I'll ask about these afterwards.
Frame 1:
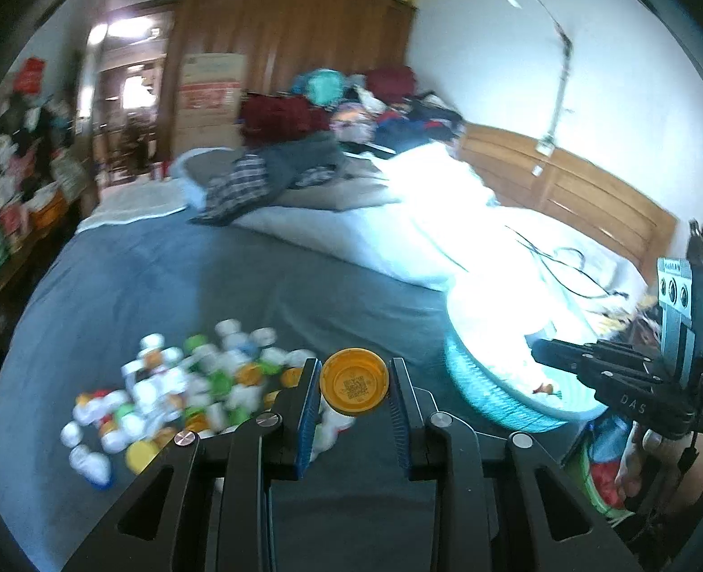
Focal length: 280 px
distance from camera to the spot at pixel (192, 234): 25 inches
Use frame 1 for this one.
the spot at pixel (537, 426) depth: 11 inches
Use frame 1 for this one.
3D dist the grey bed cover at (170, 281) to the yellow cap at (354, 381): 20 inches
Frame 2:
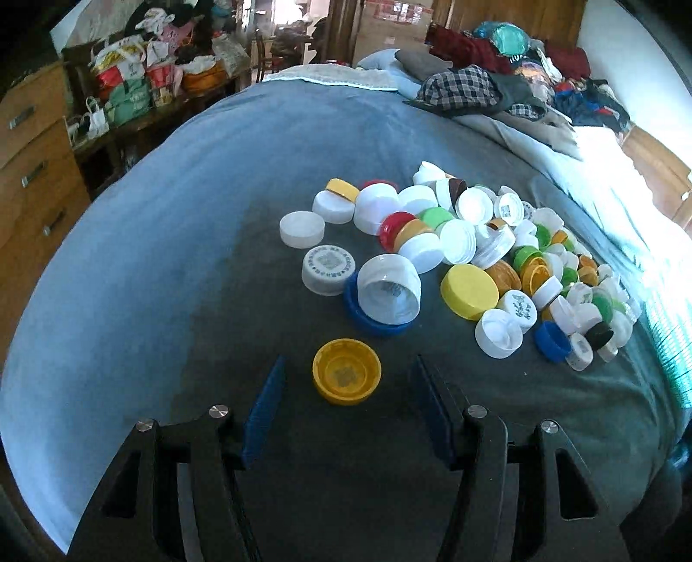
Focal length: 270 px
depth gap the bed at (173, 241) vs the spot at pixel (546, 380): 1 inch
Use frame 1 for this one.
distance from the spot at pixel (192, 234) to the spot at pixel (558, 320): 37 inches
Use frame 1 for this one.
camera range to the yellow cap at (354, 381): 4 inches
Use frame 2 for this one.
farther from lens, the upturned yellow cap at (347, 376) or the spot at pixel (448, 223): The spot at pixel (448, 223)
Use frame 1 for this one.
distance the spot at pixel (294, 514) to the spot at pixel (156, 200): 40 inches
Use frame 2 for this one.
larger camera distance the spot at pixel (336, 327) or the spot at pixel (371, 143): The spot at pixel (371, 143)
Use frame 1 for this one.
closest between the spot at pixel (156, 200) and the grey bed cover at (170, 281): The grey bed cover at (170, 281)
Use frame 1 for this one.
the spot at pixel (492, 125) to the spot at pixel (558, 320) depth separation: 33 inches
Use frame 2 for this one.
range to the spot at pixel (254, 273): 6 inches
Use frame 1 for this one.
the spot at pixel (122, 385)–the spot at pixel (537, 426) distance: 22 inches
